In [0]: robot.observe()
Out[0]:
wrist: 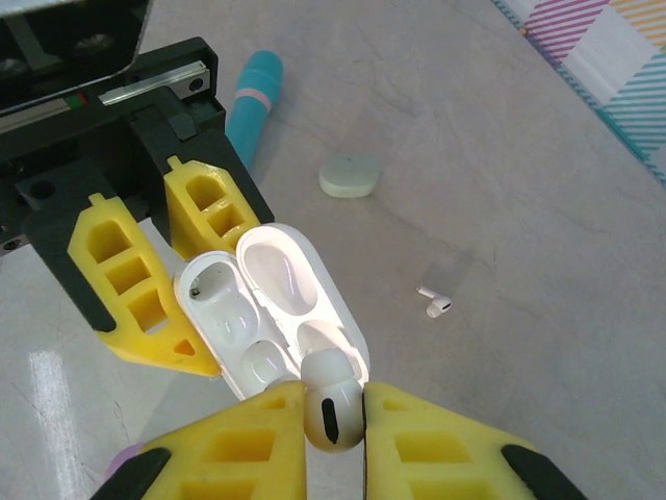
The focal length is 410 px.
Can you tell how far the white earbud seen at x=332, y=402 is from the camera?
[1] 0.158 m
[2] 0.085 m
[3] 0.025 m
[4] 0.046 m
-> 2
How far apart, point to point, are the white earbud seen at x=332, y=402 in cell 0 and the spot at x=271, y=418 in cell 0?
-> 0.016 m
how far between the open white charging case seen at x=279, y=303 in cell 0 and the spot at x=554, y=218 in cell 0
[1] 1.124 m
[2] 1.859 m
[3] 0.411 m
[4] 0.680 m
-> 3
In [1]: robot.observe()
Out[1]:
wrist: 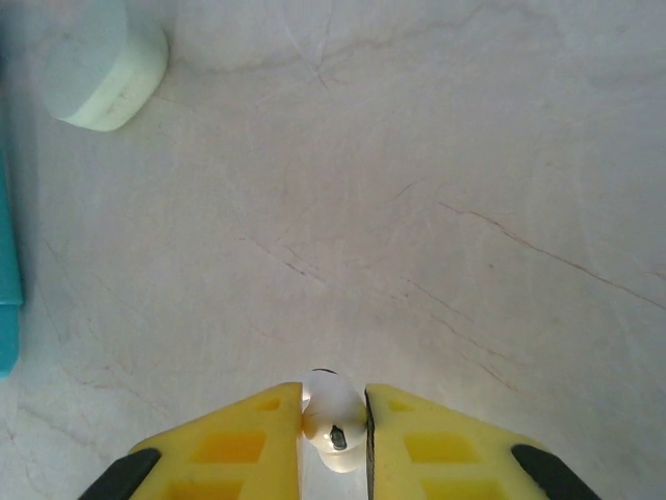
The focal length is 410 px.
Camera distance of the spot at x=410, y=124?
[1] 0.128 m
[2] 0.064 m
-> 1
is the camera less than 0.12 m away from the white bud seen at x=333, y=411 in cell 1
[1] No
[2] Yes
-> 2
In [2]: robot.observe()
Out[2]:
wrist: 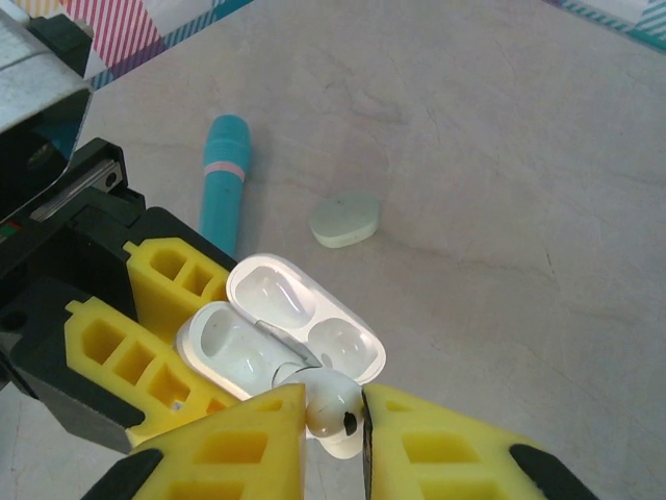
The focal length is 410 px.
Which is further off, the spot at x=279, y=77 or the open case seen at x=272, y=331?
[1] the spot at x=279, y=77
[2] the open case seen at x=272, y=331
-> 1
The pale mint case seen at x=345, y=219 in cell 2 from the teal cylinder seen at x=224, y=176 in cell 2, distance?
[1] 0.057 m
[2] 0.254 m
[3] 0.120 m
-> 3
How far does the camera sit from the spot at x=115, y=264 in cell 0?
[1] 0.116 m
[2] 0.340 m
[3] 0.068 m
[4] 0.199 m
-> 1
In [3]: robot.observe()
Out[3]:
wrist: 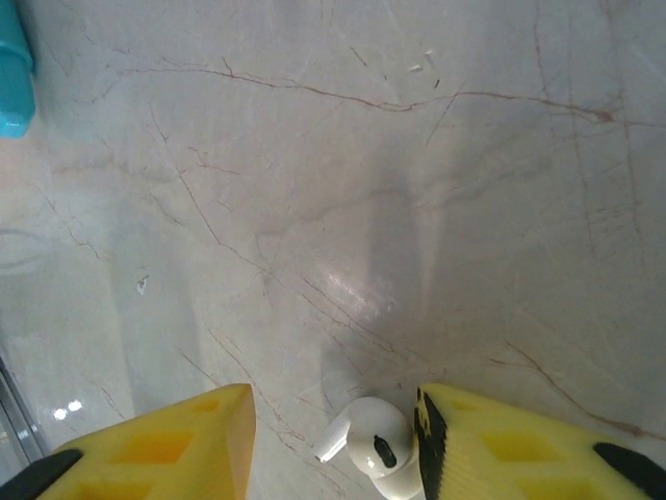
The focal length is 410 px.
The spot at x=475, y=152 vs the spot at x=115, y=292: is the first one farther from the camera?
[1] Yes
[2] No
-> 2
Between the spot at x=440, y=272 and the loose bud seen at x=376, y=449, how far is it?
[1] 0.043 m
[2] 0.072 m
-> 1
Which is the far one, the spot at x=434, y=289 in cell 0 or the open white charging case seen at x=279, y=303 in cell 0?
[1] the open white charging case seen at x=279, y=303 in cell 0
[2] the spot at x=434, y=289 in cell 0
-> 2
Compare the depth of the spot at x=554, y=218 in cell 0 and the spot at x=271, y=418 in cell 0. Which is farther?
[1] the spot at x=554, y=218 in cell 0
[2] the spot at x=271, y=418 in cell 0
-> 1
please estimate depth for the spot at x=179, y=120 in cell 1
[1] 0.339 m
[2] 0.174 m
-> 2
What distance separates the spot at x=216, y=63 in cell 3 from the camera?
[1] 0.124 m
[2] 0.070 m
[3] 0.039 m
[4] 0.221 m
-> 1
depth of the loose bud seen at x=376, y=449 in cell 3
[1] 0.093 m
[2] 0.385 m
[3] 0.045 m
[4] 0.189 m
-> 1
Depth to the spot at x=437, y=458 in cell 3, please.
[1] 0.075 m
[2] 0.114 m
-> 1
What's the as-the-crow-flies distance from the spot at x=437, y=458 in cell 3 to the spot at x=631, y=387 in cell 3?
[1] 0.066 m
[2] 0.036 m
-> 2
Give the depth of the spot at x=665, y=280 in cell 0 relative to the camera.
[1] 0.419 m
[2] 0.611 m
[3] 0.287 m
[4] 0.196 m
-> 1
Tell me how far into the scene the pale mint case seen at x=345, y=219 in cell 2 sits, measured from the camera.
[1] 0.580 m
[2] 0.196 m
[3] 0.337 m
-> 3
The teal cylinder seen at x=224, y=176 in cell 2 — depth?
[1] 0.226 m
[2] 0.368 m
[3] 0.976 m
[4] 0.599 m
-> 2
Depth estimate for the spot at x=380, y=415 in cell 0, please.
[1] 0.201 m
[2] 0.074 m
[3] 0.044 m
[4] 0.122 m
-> 2
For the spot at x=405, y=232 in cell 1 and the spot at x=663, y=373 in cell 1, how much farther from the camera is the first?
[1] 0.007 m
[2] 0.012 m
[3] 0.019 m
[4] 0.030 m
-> 4
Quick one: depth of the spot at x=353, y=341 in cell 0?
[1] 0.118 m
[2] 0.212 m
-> 1
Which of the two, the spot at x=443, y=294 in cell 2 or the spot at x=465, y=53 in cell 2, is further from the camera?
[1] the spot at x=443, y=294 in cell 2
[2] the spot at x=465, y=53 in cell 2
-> 2
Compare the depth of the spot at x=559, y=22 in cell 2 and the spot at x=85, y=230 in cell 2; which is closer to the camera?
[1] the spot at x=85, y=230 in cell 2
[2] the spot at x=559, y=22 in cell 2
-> 1
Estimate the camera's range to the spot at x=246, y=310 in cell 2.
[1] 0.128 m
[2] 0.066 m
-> 1
